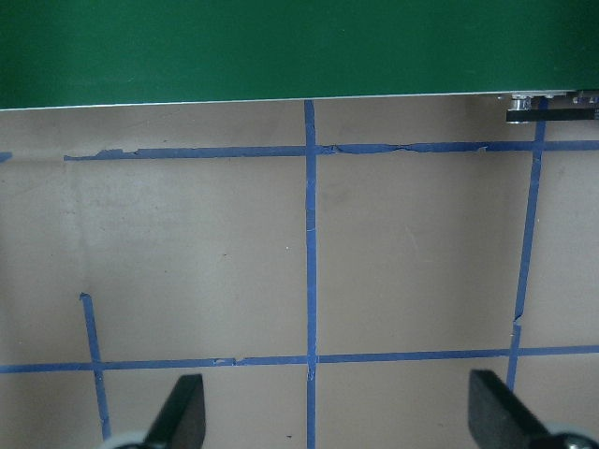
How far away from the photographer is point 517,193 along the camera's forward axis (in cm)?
45.8

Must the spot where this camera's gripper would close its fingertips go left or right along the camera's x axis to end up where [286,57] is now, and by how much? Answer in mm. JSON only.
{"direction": "left", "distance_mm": 26}

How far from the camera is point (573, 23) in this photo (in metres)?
0.356

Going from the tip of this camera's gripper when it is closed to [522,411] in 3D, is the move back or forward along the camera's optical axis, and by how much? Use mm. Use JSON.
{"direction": "back", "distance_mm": 42}

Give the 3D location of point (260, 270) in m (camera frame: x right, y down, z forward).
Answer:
(-0.049, 0.053, 0.471)

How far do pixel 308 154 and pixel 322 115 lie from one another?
4.1 cm

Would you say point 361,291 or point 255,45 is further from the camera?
point 361,291

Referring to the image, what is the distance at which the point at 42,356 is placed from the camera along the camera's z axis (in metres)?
0.488

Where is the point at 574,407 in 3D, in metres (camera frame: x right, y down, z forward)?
(0.329, 0.227, 0.525)

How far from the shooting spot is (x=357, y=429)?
524 millimetres

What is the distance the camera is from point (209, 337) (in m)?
0.488

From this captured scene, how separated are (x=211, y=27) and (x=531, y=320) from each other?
1.490 ft

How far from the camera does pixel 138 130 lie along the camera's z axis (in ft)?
1.414

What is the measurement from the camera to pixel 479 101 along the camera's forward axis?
17.09 inches

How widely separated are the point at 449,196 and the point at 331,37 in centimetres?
20.9

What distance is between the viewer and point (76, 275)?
466mm

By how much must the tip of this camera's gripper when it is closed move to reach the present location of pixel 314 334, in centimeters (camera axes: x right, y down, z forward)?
(0.0, 6.8, 33.2)

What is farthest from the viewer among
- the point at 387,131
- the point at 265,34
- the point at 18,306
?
the point at 18,306

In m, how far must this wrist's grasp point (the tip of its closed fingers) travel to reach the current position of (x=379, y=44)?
0.286

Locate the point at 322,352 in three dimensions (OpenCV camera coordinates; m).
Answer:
(0.020, 0.150, 0.497)

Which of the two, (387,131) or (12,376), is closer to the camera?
(387,131)

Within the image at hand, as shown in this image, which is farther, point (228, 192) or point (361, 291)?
point (361, 291)

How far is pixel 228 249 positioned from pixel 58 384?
26.0 cm

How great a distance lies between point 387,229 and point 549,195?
0.176 metres

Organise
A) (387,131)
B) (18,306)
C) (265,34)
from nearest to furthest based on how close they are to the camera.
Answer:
(265,34), (387,131), (18,306)

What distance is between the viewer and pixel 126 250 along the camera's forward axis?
46.1cm

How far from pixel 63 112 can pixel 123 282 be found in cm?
18.3
